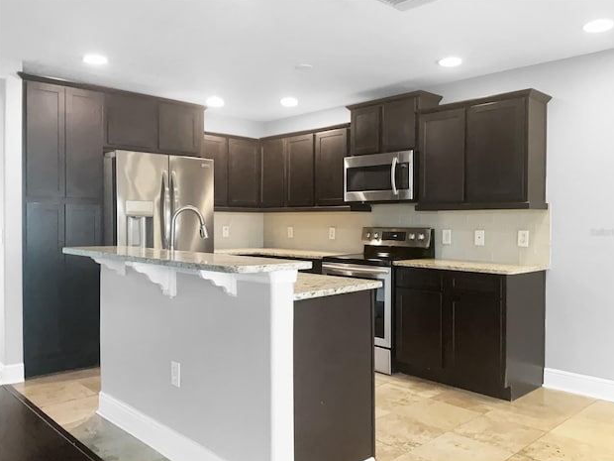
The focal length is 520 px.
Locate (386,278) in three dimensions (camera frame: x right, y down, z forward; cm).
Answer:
(63, 37, 411)

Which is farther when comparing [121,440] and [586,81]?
[586,81]

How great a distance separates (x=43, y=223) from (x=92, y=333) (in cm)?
96

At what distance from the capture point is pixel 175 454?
8.66 feet

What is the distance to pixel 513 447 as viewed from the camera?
2770 millimetres

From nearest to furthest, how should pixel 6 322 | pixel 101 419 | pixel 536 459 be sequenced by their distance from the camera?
pixel 536 459, pixel 101 419, pixel 6 322

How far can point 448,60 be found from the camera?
3.70m

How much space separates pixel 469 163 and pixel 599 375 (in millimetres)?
1712

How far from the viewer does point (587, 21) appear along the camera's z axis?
117 inches

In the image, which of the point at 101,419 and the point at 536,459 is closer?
the point at 536,459

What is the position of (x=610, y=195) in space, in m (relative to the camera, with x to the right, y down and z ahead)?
(2.03, -0.23, 3.49)

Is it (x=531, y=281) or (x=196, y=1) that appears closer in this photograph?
(x=196, y=1)

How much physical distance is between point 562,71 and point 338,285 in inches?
99.7

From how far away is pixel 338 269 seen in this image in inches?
174

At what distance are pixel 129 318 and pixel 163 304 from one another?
1.42 feet

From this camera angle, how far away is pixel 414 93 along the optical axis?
4215mm

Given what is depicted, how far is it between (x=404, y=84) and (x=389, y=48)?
3.07 ft

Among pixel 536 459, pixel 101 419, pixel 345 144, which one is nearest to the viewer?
pixel 536 459

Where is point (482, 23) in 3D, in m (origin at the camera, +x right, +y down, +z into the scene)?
(1.01, -1.19, 3.02)

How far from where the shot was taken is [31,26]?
10.2 ft

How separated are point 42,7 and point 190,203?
2.05 metres

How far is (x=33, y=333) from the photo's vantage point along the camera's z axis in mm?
4014

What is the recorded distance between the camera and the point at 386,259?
423 centimetres
